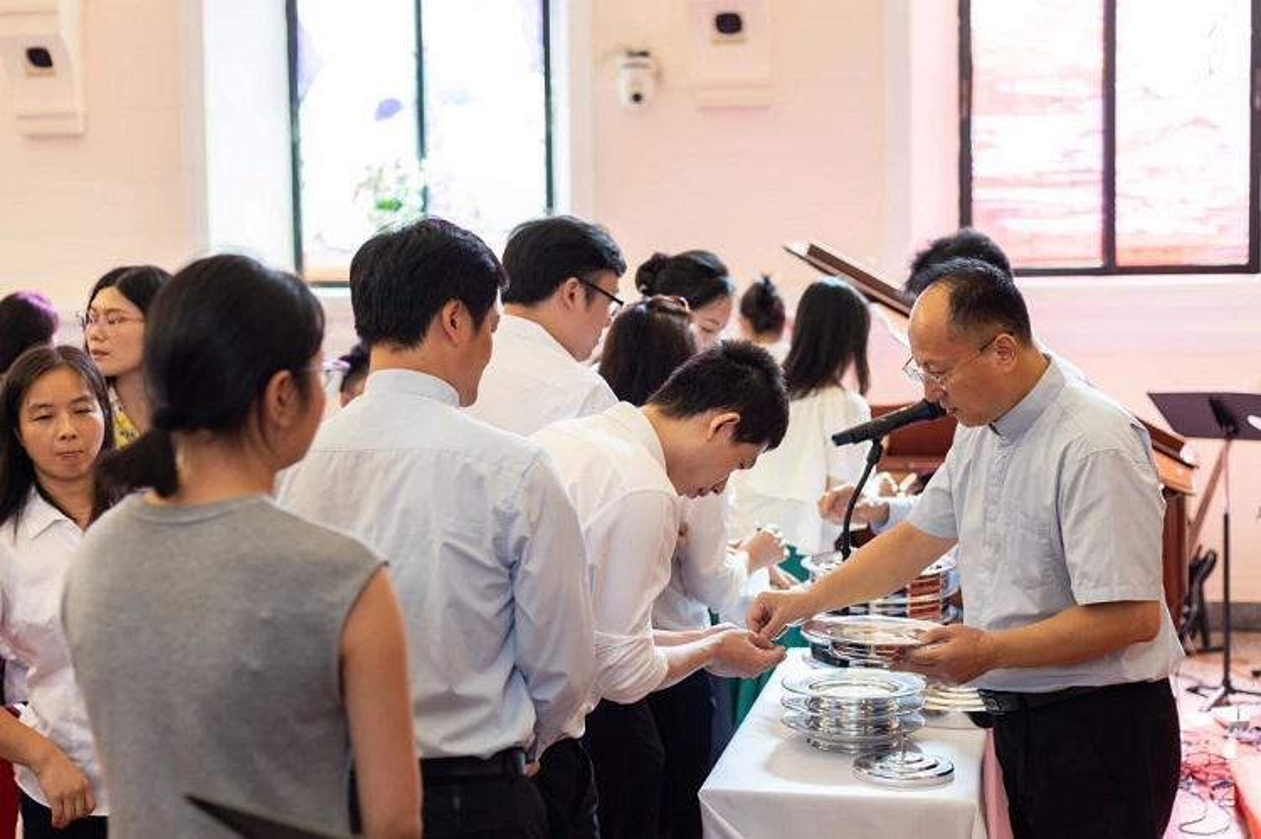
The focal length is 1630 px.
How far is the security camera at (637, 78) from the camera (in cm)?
756.2
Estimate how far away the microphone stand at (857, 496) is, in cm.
325.6
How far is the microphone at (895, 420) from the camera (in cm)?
312.1
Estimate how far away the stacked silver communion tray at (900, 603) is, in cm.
365.8
